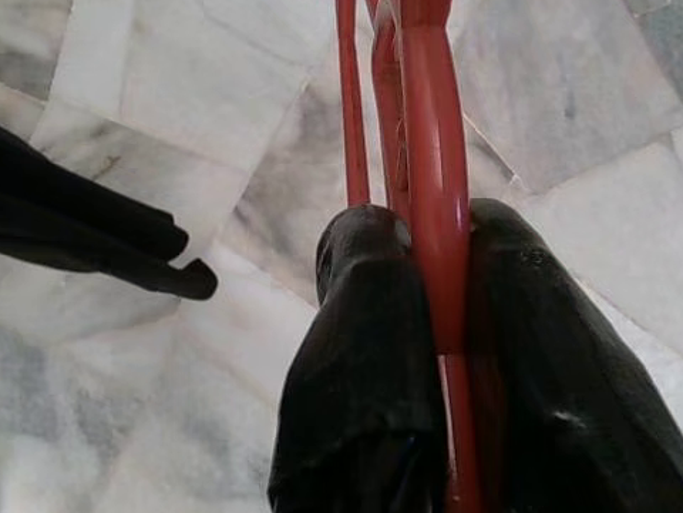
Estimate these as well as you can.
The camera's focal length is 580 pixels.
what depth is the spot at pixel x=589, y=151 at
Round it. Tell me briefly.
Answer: The spot at pixel x=589, y=151 sits 71 cm from the camera.
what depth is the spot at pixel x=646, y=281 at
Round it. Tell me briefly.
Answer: The spot at pixel x=646, y=281 sits 66 cm from the camera.
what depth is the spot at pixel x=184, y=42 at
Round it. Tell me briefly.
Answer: The spot at pixel x=184, y=42 sits 82 cm from the camera.
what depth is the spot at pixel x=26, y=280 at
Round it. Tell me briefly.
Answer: The spot at pixel x=26, y=280 sits 76 cm from the camera.
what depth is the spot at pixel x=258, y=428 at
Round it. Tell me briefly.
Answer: The spot at pixel x=258, y=428 sits 67 cm from the camera.
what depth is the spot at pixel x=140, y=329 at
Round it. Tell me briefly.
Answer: The spot at pixel x=140, y=329 sits 72 cm from the camera.
